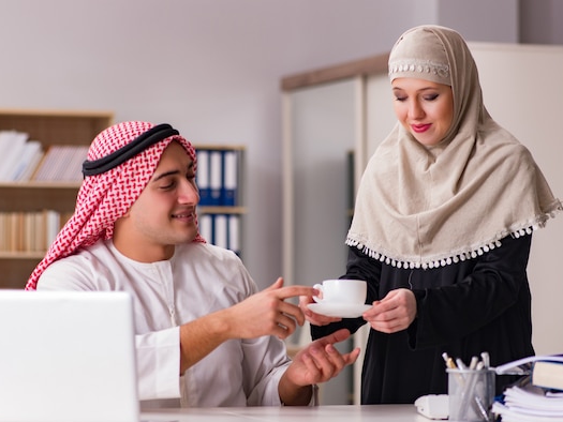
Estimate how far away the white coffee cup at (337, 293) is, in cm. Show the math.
Edges: (315, 287), (366, 289)
True size ≈ 10.1 cm
Size in the image = sqrt((366 - 315)^2 + (289 - 287)^2) = 51 px
Focal length ≈ 1050 px
Depth = focal length * true size / size in the image = 1050 * 10.1 / 51 = 207.9 cm
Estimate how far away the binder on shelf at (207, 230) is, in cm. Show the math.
Edges: (206, 214), (207, 243)
True size ≈ 16.6 cm
Size in the image = sqrt((207 - 206)^2 + (243 - 214)^2) = 29 px
Depth = focal length * true size / size in the image = 1050 * 16.6 / 29 = 601.0 cm
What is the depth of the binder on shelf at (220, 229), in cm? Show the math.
Edges: (220, 214), (220, 247)
True size ≈ 19.0 cm
Size in the image = 247 - 214 = 33 px
Depth = focal length * true size / size in the image = 1050 * 19.0 / 33 = 604.5 cm
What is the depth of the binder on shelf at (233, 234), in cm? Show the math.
Edges: (234, 214), (234, 252)
True size ≈ 21.5 cm
Size in the image = 252 - 214 = 38 px
Depth = focal length * true size / size in the image = 1050 * 21.5 / 38 = 594.1 cm
